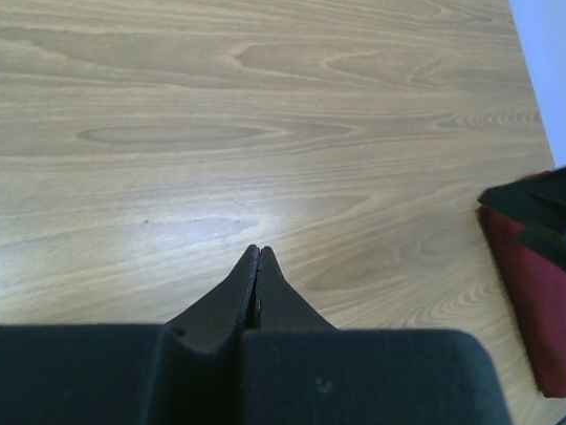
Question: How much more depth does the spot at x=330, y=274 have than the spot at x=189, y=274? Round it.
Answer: around 7 centimeters

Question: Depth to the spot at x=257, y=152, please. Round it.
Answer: around 36 centimeters

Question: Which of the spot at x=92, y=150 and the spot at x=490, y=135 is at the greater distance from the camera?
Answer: the spot at x=490, y=135

